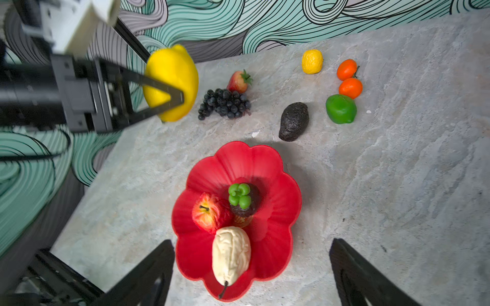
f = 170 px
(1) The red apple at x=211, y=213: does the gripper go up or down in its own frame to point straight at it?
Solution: Down
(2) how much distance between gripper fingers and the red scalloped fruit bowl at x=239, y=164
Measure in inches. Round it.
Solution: 11 inches
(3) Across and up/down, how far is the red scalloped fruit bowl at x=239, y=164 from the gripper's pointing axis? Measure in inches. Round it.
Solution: 1 inch left / 4 inches down
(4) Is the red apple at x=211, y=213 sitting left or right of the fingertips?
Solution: Left
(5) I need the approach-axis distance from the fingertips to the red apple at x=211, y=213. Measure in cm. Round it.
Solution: 16 centimetres
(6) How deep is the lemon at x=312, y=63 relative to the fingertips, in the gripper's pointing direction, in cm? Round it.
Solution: 40 centimetres
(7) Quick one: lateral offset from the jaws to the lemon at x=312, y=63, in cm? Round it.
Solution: 15 centimetres right
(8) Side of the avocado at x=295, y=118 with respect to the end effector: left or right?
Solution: Right
